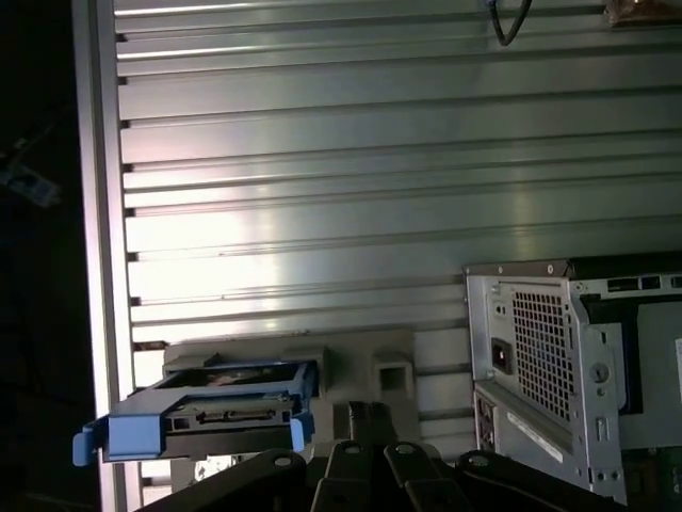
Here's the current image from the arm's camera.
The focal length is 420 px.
Q1. Pixel (61,260) or the blue-railed disk near (229,411), which one's closer?
A1. blue-railed disk near (229,411)

Q2. Pixel (615,466) or the grey fixture near (352,357), which one's closer?
A2. pixel (615,466)

Q3. Pixel (283,274) or pixel (0,198), which one's closer?
A3. pixel (283,274)

Q4. Pixel (559,438) or pixel (37,274), which one's closer?
A4. pixel (559,438)

Q5. If I drew a straight line from the blue-railed disk near (229,411) to the grey fixture near (352,357), how long would it be in cm? Digits only.
A5. 16.1

Q6. How far is pixel (258,17) from me, looking through this camera in cm? Digits only.
A6. 38.2

Q7. Measure pixel (0,198) to pixel (283,274), straight line. I need it in cm. Digits only.
A7. 123.3

